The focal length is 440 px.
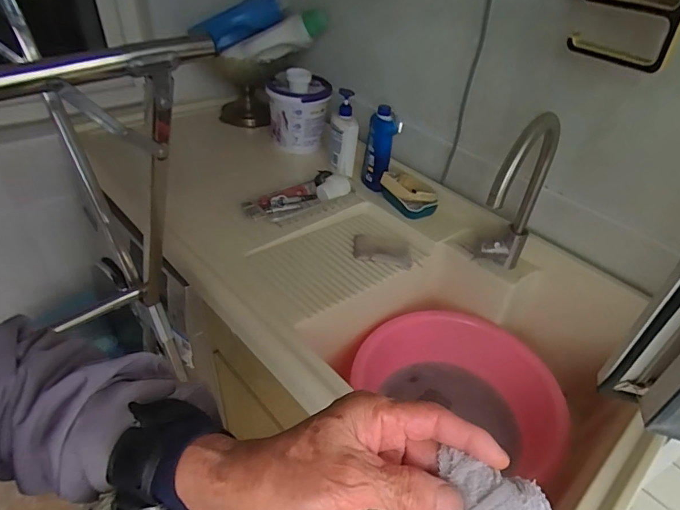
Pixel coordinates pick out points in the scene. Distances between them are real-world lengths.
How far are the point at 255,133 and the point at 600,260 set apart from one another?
2.984 feet

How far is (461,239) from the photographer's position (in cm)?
94.2

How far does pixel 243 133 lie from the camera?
1.232 metres

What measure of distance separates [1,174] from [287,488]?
122.1 centimetres

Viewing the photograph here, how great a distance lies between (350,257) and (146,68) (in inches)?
20.35

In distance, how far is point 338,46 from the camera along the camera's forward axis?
3.736 feet

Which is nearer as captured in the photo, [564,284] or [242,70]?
[564,284]

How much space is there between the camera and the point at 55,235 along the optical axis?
122.5 centimetres

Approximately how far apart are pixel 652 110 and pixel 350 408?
765 mm

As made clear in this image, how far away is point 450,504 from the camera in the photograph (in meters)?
0.226

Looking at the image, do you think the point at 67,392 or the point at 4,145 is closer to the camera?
the point at 67,392

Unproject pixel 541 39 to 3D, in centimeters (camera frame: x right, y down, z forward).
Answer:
(38.2, -40.4, 83.0)

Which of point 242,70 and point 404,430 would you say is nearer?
point 404,430

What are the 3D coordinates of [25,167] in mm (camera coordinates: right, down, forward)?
(-751, -208, 1102)

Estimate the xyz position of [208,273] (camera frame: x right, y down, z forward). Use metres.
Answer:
(-0.235, 0.035, 0.803)

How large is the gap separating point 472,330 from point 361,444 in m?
0.673

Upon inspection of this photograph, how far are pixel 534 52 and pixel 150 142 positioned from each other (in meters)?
0.734

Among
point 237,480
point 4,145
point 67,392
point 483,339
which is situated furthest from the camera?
point 4,145

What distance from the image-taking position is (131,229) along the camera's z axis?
93.4cm

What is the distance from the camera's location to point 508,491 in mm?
226

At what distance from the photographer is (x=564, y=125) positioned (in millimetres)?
764

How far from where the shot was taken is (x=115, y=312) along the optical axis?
78.5 centimetres

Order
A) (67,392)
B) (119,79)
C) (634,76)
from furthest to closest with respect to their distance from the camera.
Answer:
(634,76) > (119,79) > (67,392)
